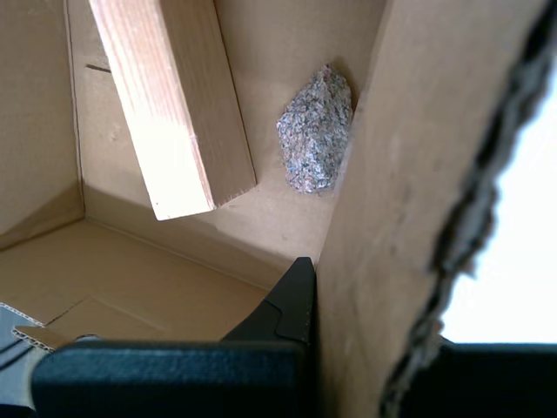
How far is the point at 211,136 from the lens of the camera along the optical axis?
0.167 meters

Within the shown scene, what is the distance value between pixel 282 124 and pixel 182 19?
0.224ft

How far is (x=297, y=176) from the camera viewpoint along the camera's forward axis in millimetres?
184

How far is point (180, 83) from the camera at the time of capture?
14.8cm

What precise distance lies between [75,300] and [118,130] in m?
0.123

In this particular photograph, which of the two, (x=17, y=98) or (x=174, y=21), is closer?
(x=174, y=21)

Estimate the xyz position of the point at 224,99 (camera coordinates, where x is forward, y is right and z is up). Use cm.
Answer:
(18.6, -3.3, 6.3)

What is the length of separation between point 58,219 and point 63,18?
15.0 centimetres

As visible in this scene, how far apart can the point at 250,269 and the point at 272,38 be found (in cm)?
15.2

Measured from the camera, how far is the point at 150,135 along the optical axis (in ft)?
0.522

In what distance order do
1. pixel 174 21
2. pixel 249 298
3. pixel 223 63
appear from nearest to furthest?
1. pixel 174 21
2. pixel 223 63
3. pixel 249 298

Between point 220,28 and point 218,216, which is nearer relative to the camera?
point 220,28

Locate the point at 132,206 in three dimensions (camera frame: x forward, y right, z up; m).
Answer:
(0.267, -0.121, 0.004)

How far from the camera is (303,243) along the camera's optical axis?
22.3 centimetres

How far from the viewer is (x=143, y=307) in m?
0.214

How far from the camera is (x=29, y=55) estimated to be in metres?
0.220

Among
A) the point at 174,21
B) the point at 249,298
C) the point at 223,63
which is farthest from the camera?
the point at 249,298

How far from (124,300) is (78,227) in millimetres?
101

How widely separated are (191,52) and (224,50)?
42 millimetres

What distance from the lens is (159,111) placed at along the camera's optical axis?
154 mm

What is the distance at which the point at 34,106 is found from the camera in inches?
9.12

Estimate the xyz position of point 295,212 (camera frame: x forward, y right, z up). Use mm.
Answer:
(217, 8, 0)

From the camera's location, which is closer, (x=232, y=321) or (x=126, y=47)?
(x=126, y=47)
